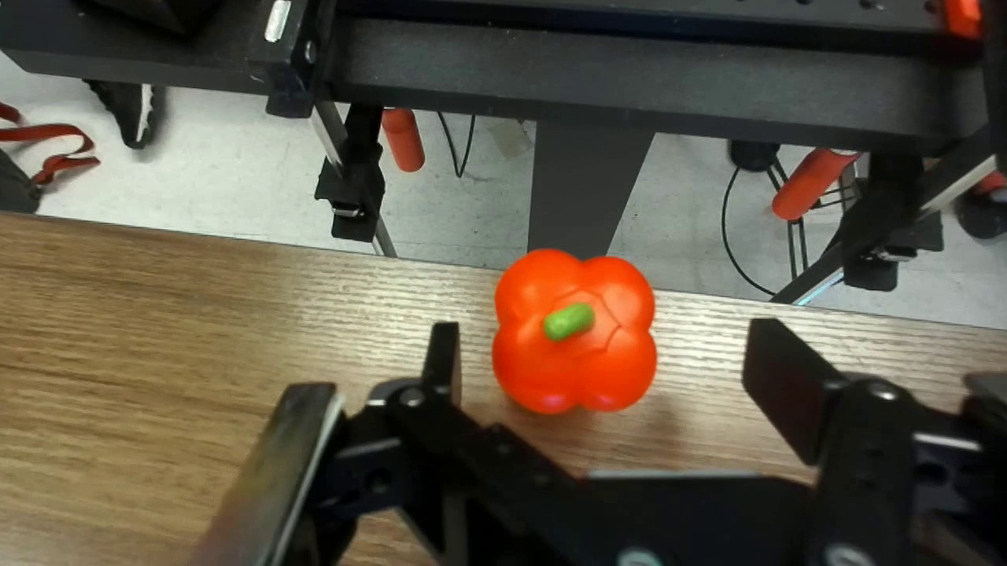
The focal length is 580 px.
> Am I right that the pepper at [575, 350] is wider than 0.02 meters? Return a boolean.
true
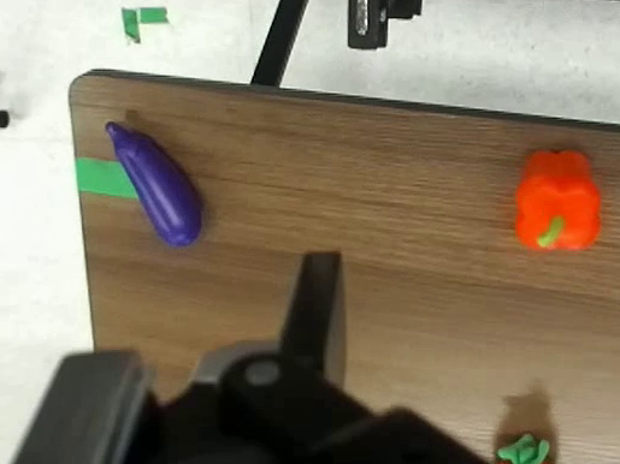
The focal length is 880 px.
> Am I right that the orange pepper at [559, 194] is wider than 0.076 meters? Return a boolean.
false
